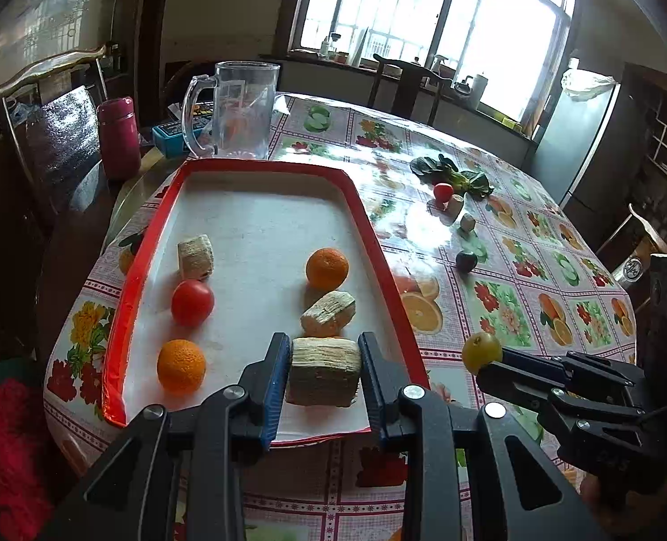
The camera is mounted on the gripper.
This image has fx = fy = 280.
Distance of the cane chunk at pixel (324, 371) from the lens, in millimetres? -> 104 mm
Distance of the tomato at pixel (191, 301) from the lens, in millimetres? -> 170 mm
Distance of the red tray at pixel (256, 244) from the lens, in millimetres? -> 253 mm
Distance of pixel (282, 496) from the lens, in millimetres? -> 121 mm
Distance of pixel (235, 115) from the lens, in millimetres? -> 281 mm
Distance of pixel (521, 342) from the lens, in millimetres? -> 247 mm
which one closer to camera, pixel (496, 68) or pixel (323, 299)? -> Pixel (323, 299)
